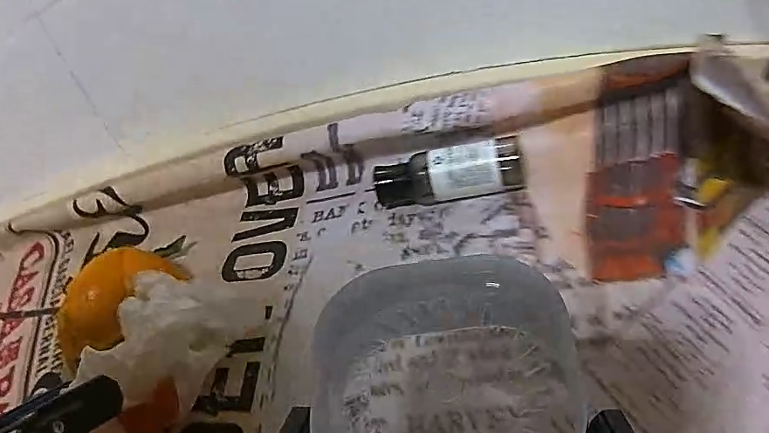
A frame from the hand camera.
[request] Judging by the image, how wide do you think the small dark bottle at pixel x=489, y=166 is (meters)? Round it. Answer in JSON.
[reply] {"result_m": 0.03}
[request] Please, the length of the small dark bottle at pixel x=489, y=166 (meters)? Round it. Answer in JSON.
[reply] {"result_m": 0.08}
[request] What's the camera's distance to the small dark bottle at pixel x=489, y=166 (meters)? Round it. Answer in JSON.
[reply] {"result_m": 0.26}
